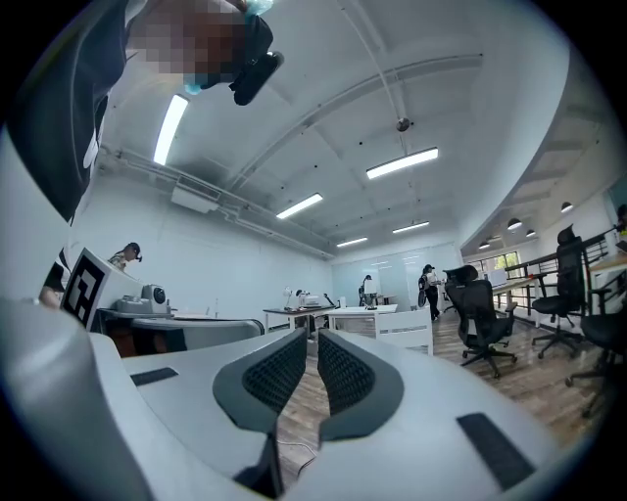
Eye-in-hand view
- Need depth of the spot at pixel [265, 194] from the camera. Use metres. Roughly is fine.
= 3.6
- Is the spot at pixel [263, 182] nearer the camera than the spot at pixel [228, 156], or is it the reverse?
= spot at pixel [228, 156]
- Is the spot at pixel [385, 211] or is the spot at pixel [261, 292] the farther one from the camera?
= spot at pixel [385, 211]
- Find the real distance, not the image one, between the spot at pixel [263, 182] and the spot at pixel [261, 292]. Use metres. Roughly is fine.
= 2.8
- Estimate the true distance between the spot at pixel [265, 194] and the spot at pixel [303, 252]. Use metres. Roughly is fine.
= 2.6
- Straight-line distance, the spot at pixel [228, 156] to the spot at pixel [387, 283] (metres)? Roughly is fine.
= 6.0
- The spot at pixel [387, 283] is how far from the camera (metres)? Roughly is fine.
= 5.2
